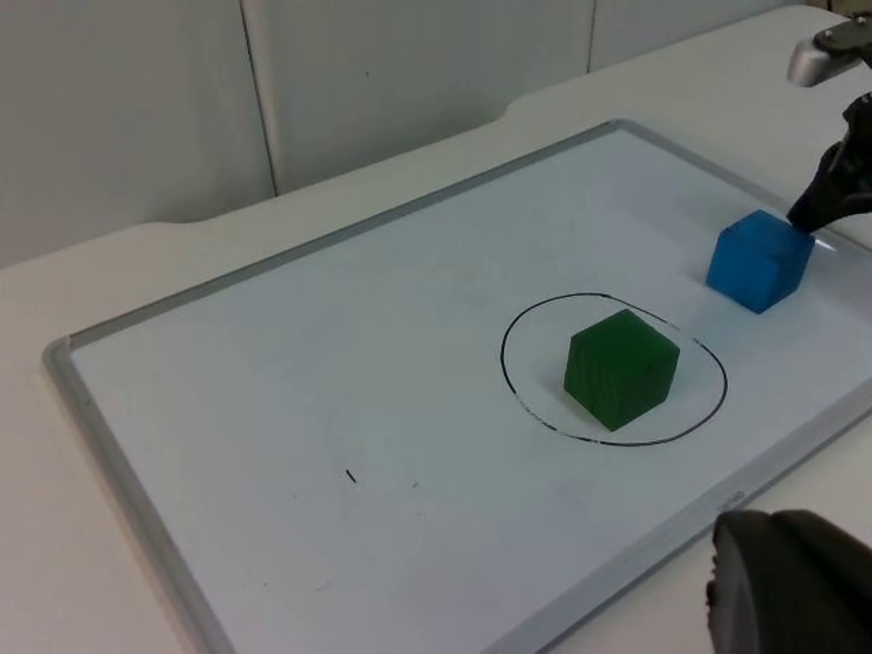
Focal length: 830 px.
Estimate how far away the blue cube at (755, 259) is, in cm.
62.9
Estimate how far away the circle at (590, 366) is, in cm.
56.4
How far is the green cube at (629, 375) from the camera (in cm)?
54.0
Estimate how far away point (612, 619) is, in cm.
43.7
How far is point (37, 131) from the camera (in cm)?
63.6
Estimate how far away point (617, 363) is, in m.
0.502
